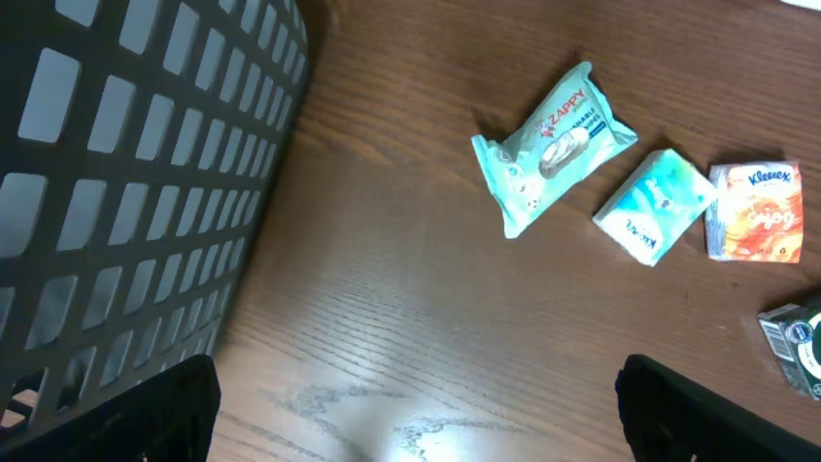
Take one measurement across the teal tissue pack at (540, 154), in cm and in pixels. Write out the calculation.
True span ≈ 10.3 cm
Endpoints: (490, 189), (610, 107)
Span in pixels = sqrt((610 - 490)^2 + (189 - 107)^2) = 145 px
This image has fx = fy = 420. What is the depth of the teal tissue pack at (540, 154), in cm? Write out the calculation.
Distance = focal length * true span / span in pixels = 420 * 10.3 / 145 = 29.8 cm
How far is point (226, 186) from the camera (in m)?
0.258
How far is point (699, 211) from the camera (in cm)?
30.0
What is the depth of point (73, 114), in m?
0.126
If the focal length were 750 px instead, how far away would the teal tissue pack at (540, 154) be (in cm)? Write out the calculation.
Distance = focal length * true span / span in pixels = 750 * 10.3 / 145 = 53.3 cm
